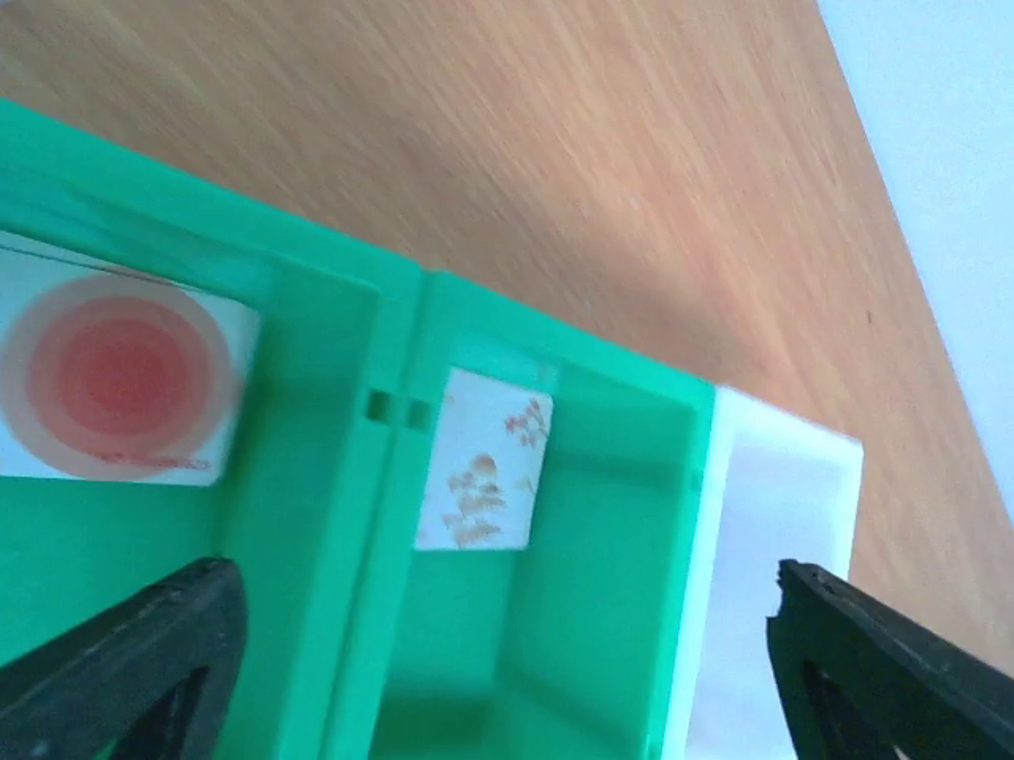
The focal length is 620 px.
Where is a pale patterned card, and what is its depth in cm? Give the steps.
Pixel: (484, 459)
Opposite edges: (469, 550), (502, 382)
Size in pixels = sqrt((502 - 469)^2 + (550 - 382)^2) = 171 px
True size ≈ 6.6 cm
Distance from the camera = focal length * true size / size in pixels = 620 * 6.6 / 171 = 23.9 cm
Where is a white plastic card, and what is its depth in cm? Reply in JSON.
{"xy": [121, 372], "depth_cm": 16.9}
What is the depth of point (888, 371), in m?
0.49
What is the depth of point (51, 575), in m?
0.17
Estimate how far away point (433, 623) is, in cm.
23.5
